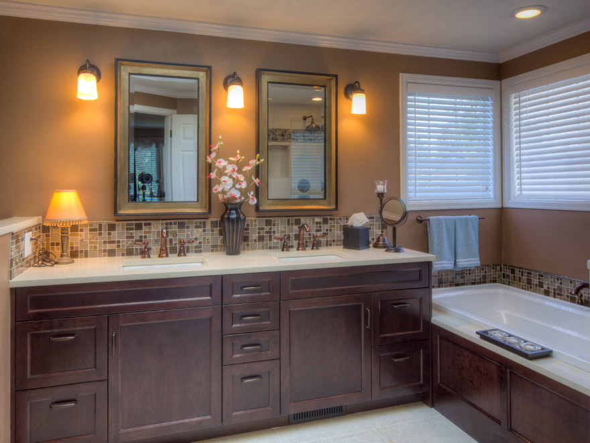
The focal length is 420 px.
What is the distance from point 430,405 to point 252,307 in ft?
4.46

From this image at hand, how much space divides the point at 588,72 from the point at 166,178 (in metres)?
2.89

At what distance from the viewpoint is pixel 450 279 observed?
339 centimetres

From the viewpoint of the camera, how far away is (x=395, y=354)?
2.62 m

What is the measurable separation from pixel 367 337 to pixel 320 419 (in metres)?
0.57

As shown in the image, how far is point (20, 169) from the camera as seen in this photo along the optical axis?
2.48 meters

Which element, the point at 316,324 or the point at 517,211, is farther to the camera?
the point at 517,211

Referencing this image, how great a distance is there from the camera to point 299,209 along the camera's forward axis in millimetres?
2973

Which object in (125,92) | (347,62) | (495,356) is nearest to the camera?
(495,356)

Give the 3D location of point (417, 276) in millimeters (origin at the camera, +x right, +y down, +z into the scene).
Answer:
(776, 351, 2661)

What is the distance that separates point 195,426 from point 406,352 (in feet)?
4.36

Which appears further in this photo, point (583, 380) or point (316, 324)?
point (316, 324)

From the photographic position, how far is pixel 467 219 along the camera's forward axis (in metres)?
3.34

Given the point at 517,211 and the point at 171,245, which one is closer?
the point at 171,245

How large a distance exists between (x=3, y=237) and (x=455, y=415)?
2584 mm

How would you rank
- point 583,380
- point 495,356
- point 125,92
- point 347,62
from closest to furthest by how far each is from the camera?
point 583,380 < point 495,356 < point 125,92 < point 347,62

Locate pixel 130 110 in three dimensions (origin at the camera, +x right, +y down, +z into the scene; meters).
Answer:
(-1.03, -0.70, 2.64)

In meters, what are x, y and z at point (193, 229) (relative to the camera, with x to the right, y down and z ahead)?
(-0.68, 0.05, 2.79)

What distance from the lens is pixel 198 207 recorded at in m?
2.78

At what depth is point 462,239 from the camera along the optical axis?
331cm

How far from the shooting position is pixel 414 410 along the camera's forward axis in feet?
8.73

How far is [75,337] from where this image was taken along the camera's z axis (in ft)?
6.78

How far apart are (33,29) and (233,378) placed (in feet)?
7.70
